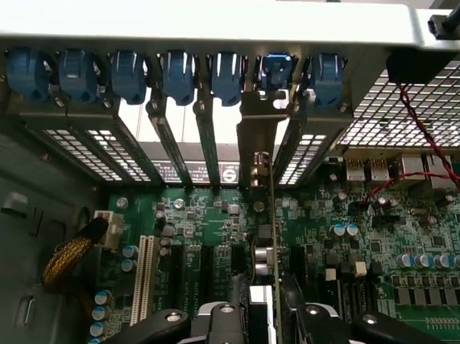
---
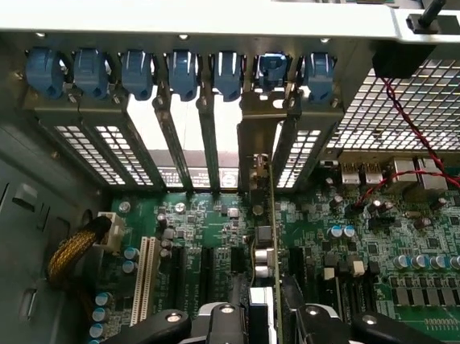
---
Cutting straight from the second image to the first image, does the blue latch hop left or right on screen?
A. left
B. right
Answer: B.
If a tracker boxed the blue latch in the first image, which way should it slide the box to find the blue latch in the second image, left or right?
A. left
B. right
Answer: A.
